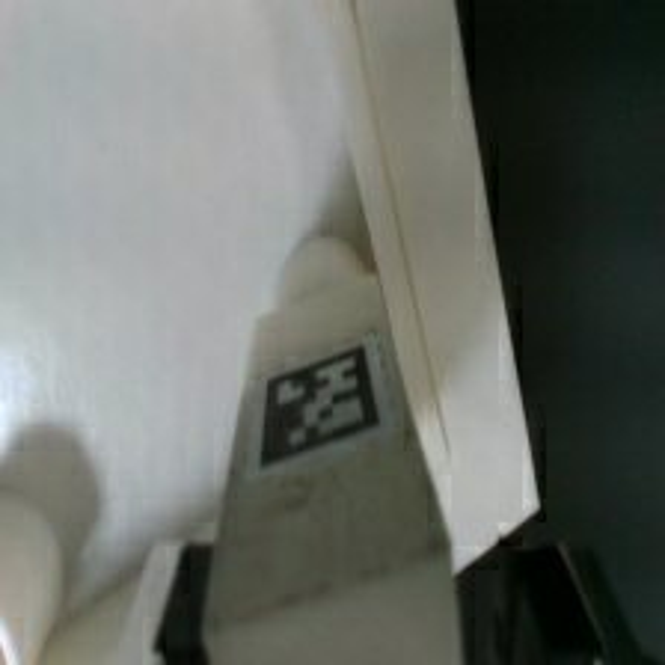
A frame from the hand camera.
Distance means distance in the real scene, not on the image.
Between pixel column 437, row 227 and pixel column 479, row 351, the distance is 2.3 cm.
Pixel column 479, row 351 sits 12.2 cm from the camera.
Pixel column 351, row 233 has a depth from the camera of 14.0 cm.
Pixel column 437, row 227 lies at roughly 11.5 cm from the camera.
Measured point to point, pixel column 357, row 120 and pixel column 351, row 233 are 3.2 cm apart.
